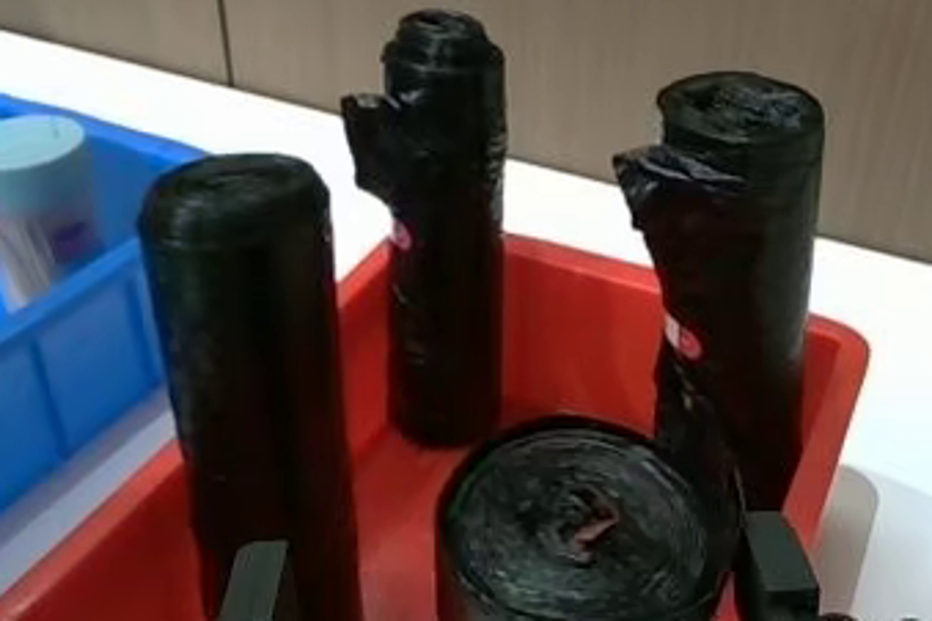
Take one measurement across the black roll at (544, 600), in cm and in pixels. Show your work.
Physical size: about 4.2 cm
Opposite edges: (438, 602), (719, 598)
Size in the image = sqrt((719 - 438)^2 + (602 - 598)^2) = 281 px
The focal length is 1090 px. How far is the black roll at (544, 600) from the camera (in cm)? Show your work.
Distance = focal length * physical size / size in the image = 1090 * 4.2 / 281 = 16.3 cm
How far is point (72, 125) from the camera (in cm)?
45.8
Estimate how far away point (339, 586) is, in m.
0.306
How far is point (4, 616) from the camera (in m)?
0.258
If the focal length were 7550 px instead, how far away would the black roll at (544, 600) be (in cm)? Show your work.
Distance = focal length * physical size / size in the image = 7550 * 4.2 / 281 = 112.8 cm
